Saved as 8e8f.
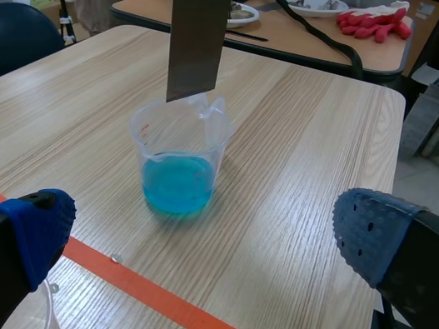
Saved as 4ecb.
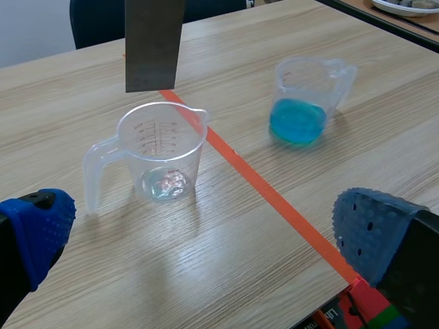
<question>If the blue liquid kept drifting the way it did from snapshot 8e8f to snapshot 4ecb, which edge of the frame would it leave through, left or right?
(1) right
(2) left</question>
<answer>1</answer>
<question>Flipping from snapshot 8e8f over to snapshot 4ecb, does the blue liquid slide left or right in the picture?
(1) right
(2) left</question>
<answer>1</answer>
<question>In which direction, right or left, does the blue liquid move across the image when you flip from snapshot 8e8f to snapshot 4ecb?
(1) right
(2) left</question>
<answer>1</answer>
